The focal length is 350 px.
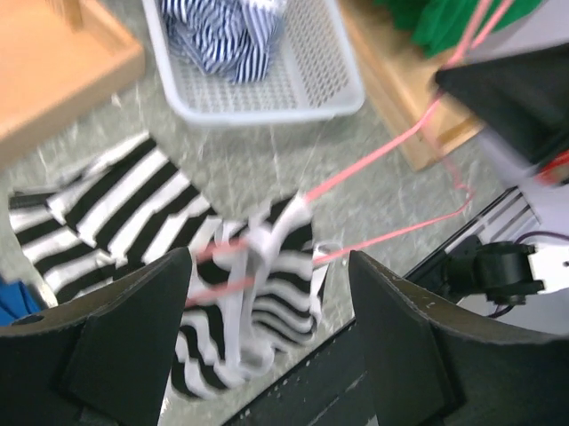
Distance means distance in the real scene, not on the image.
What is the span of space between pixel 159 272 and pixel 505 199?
769 mm

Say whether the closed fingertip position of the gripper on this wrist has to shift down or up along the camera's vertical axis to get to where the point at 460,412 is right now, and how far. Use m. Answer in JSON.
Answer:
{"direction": "down", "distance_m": 0.017}

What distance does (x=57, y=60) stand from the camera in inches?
16.84

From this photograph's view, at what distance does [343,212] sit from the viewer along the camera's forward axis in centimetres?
54.1

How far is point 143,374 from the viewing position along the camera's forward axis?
10.0 cm

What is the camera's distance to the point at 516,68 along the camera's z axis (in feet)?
0.617

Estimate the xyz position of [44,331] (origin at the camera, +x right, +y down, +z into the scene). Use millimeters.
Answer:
(-43, 21, 62)

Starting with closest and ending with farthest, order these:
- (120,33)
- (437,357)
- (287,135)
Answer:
(437,357)
(120,33)
(287,135)

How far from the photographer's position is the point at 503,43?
639mm

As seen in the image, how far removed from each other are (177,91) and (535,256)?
0.481m

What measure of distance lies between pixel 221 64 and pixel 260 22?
0.243 ft

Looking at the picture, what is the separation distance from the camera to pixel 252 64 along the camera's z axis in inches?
18.76

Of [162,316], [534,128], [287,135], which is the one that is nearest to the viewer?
[162,316]

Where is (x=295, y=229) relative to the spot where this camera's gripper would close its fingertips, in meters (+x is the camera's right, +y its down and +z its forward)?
(0.013, -0.009, 0.059)

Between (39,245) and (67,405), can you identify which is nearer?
(67,405)

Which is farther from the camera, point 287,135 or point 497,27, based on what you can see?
point 497,27

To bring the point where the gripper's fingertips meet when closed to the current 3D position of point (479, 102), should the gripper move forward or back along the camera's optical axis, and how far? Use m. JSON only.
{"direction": "forward", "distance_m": 0.054}

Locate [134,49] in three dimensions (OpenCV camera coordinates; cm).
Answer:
(-18.0, -20.2, 41.8)

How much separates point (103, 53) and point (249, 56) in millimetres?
191

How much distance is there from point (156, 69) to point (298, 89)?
21.4cm

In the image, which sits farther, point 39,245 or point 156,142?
point 156,142

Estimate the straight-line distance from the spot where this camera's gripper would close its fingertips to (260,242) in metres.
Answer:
0.055

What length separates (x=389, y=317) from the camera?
0.303 ft

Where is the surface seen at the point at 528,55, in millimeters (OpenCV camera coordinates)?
(131, -85, 183)

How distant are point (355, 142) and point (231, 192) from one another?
23.8 cm

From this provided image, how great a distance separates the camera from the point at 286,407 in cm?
43.3

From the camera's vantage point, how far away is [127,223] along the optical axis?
398 mm
